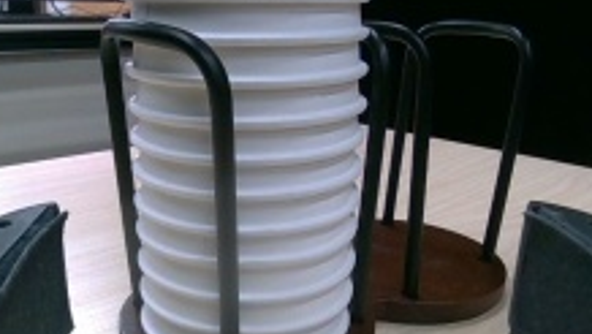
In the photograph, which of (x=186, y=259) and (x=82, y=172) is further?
(x=82, y=172)

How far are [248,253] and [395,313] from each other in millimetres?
103

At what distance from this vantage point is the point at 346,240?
0.219m

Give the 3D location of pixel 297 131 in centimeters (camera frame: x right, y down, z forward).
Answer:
(0.0, -1.1, 19.1)

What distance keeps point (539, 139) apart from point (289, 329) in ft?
2.522

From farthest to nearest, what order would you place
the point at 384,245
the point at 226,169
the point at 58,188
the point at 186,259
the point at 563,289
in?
1. the point at 58,188
2. the point at 384,245
3. the point at 186,259
4. the point at 226,169
5. the point at 563,289

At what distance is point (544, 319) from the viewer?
9.7cm

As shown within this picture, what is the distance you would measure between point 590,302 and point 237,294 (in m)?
0.126

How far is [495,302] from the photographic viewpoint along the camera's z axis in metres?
0.289

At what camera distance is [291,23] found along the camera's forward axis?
180 millimetres

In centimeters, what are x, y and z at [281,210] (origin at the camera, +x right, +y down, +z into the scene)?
(-0.6, 1.5, 19.7)

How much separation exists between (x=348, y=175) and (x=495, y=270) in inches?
5.51

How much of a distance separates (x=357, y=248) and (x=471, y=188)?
0.268 meters

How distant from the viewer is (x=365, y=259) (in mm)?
243

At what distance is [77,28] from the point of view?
4.387ft

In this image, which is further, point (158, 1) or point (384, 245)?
point (384, 245)

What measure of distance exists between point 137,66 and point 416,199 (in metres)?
0.135

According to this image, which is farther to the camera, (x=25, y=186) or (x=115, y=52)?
(x=25, y=186)

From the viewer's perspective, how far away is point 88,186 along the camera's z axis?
0.452 meters

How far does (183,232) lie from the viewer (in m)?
0.201

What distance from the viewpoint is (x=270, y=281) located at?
202mm

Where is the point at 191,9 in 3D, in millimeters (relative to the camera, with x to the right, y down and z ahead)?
(-32, -47, 177)

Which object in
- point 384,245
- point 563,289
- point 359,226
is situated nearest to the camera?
point 563,289
